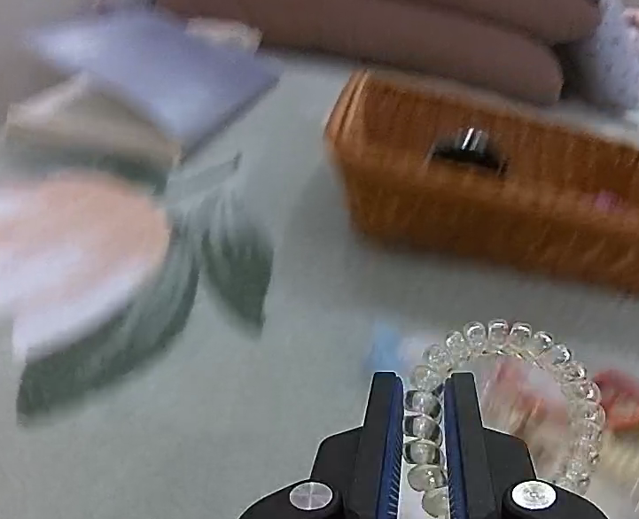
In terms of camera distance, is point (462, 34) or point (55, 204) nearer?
point (55, 204)

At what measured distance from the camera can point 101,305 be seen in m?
0.258

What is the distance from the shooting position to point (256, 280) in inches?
11.59

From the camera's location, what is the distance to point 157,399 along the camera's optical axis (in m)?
0.218

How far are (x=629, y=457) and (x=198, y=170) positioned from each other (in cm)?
33.2

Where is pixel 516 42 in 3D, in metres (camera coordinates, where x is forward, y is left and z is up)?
(0.729, -0.282, 0.324)

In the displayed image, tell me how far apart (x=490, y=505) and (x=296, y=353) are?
18.0cm

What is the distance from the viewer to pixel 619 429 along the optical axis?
221 millimetres

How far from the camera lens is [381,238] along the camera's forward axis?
34.0 centimetres

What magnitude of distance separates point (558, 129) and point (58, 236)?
1.298 ft

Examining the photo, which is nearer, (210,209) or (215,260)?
(215,260)

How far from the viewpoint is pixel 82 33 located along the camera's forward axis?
17.32 inches

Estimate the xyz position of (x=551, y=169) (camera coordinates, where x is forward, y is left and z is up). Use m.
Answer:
(0.439, -0.199, 0.078)

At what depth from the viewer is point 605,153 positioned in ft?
1.414

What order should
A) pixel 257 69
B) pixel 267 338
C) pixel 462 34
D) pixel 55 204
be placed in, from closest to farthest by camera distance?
pixel 267 338 < pixel 55 204 < pixel 257 69 < pixel 462 34

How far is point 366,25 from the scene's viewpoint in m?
0.712

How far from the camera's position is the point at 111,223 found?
31.9 centimetres

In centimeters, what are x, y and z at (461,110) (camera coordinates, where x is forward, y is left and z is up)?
(43.5, -11.6, 12.5)

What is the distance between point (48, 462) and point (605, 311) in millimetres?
316

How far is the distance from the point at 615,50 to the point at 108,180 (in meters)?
0.780

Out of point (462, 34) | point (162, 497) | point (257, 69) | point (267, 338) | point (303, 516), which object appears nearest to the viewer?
point (303, 516)

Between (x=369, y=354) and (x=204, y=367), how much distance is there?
78 millimetres

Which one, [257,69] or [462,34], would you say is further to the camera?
[462,34]
